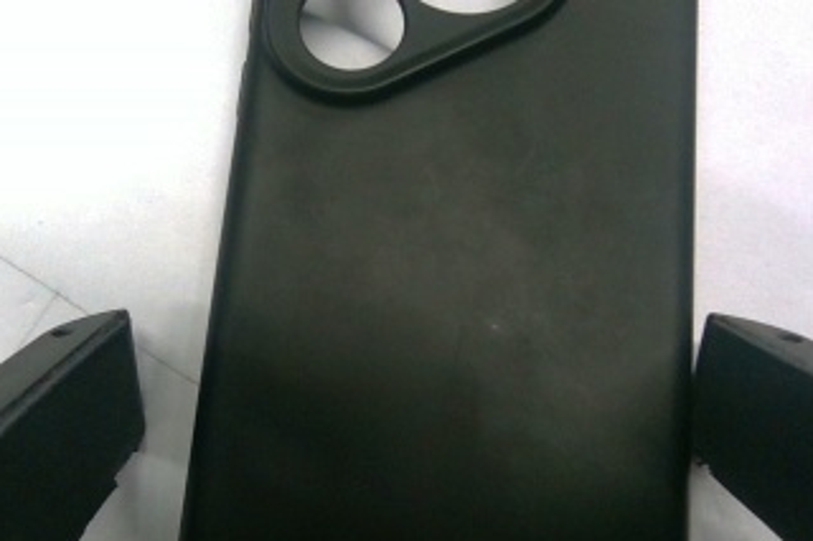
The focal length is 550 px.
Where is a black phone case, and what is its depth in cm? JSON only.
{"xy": [440, 443], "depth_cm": 7.9}
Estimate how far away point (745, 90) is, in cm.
10.1
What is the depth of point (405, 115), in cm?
9.2
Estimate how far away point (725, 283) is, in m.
0.097
